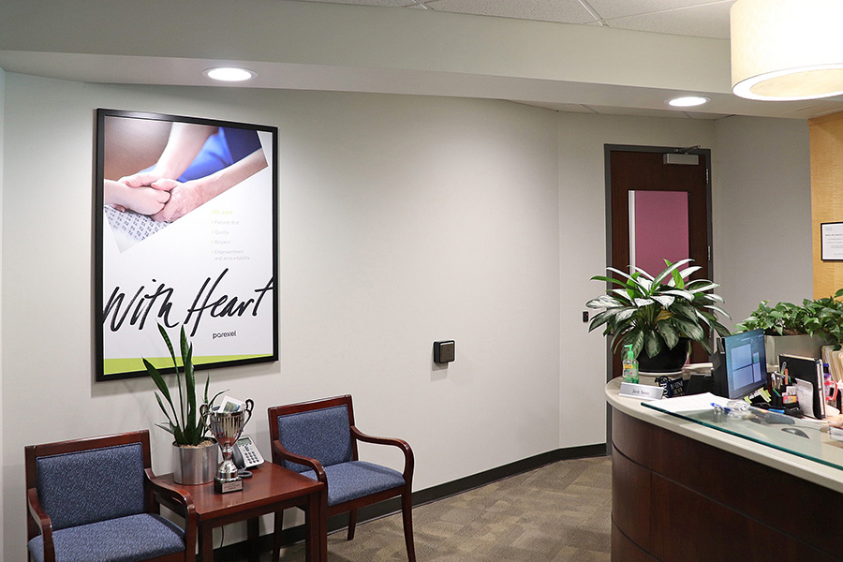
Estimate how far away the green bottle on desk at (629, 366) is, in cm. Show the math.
Edges: (630, 344), (630, 383)
Real size ≈ 14.2 cm
Apparent size = 383 - 344 = 39 px
Focal length ≈ 680 px
Depth = focal length · real size / apparent size = 680 · 14.2 / 39 = 247.6 cm
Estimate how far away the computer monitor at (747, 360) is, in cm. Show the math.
Edges: (743, 332), (748, 395)
Real size ≈ 21.0 cm
Apparent size = √((748 - 743)² + (395 - 332)²) = 63 px
Depth = focal length · real size / apparent size = 680 · 21.0 / 63 = 226.7 cm
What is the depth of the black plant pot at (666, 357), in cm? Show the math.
Edges: (638, 365), (689, 352)
Real size ≈ 20.6 cm
Apparent size = √((689 - 638)² + (365 - 352)²) = 53 px
Depth = focal length · real size / apparent size = 680 · 20.6 / 53 = 264.3 cm
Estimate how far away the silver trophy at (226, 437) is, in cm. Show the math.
Edges: (229, 396), (215, 491)
Real size ≈ 35.2 cm
Apparent size = √((229 - 215)² + (491 - 396)²) = 96 px
Depth = focal length · real size / apparent size = 680 · 35.2 / 96 = 249.3 cm
